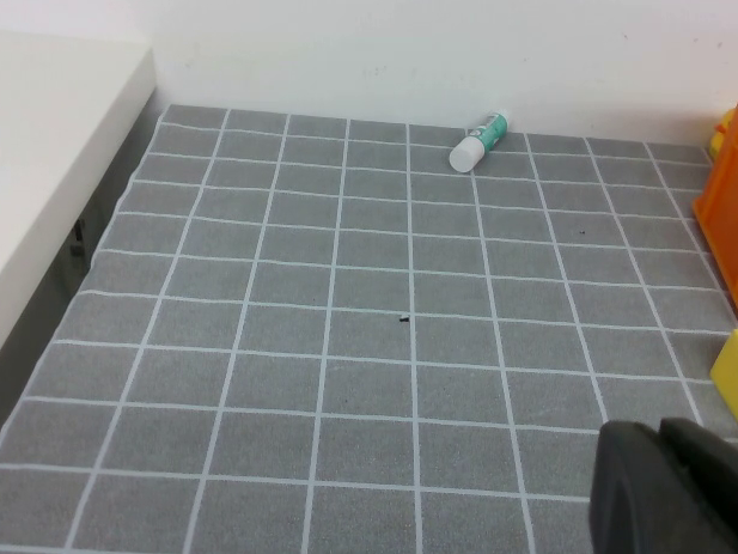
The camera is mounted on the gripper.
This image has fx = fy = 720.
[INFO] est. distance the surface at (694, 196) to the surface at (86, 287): 41 centimeters.
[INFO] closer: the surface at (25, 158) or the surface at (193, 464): The surface at (193, 464).
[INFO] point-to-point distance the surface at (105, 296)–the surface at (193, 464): 12 centimeters.
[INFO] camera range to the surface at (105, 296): 39 centimeters.
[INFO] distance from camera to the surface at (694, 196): 53 centimeters.
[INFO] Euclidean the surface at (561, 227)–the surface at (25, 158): 33 centimeters.
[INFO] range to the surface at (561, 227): 48 centimeters.
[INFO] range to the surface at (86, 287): 39 centimeters.
